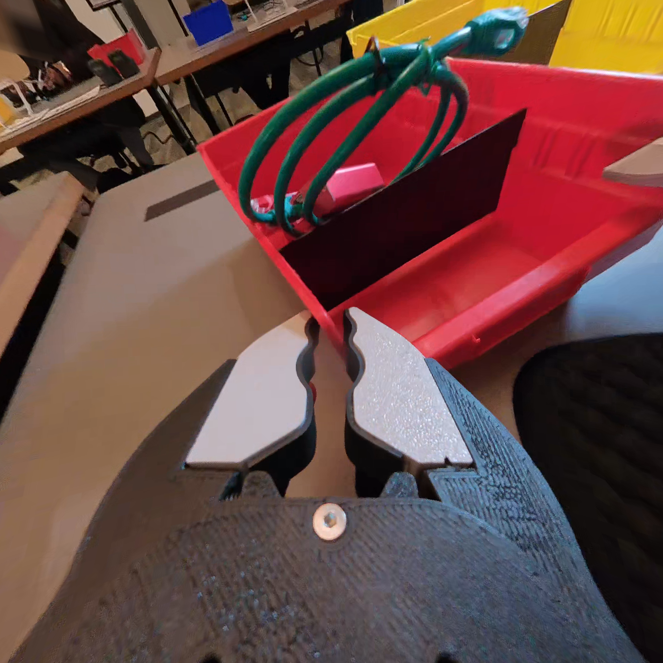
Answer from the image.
Operator: Give me the range from the camera to point 527,262. In cm, please.
Robot: around 22.1 cm
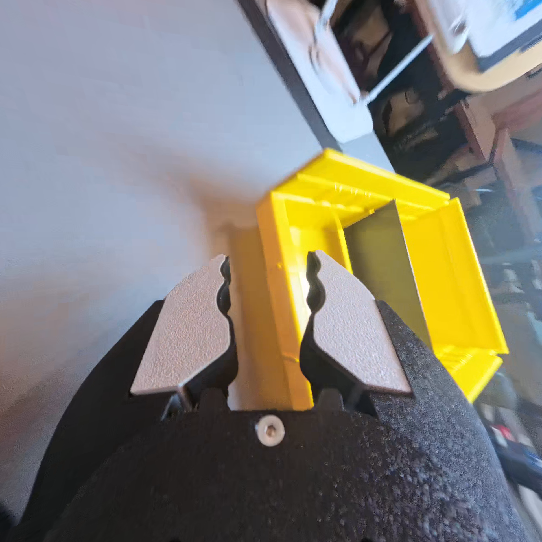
Operator: Give me the range from the camera to point 496,305. In cm, please.
Robot: around 303.9 cm
